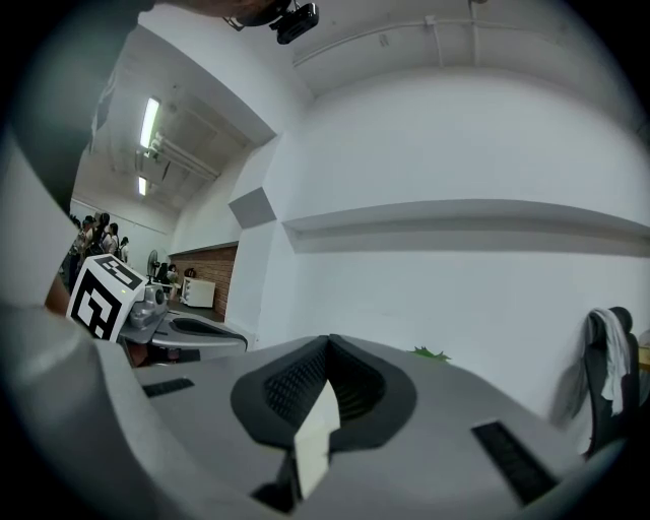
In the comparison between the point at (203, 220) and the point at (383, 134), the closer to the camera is the point at (383, 134).
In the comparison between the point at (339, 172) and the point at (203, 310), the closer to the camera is the point at (339, 172).
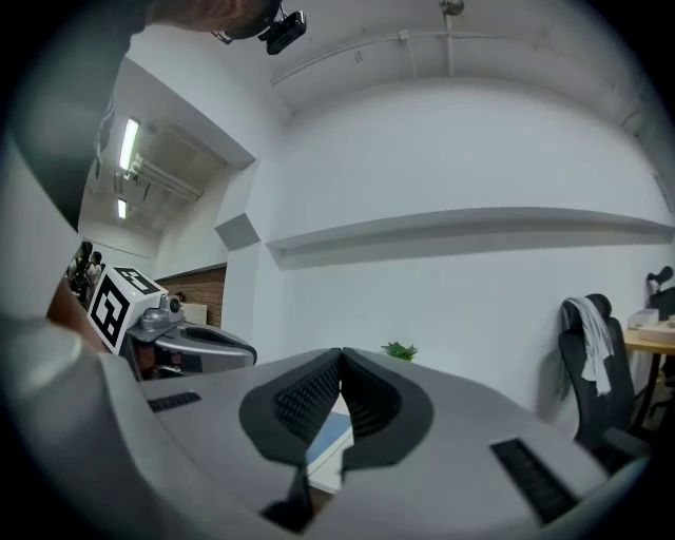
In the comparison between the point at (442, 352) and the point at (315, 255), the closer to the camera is the point at (442, 352).
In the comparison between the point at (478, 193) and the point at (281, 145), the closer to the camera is the point at (478, 193).
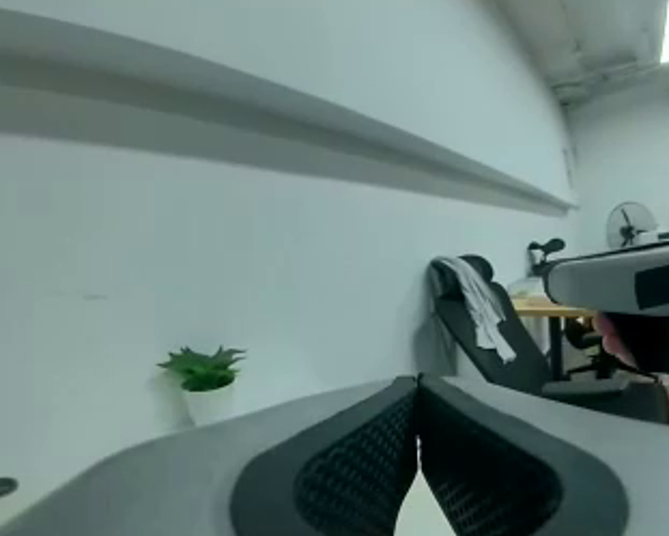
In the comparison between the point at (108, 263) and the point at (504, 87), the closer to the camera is the point at (108, 263).
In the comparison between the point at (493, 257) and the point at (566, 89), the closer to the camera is the point at (493, 257).
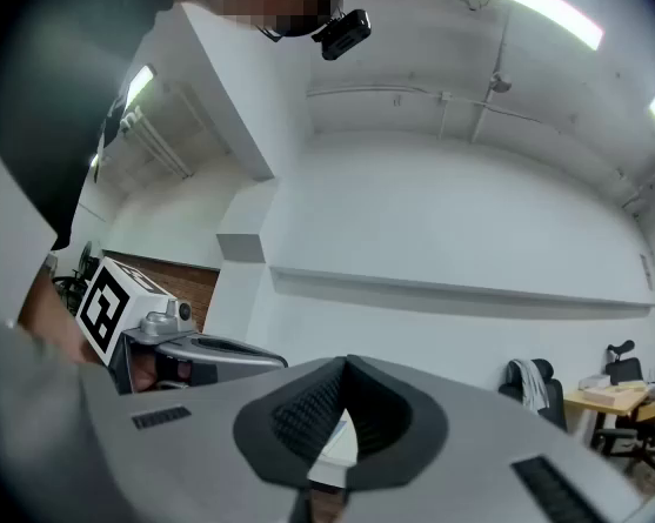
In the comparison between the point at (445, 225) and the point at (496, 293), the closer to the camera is the point at (496, 293).
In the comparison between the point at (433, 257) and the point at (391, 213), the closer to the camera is the point at (433, 257).
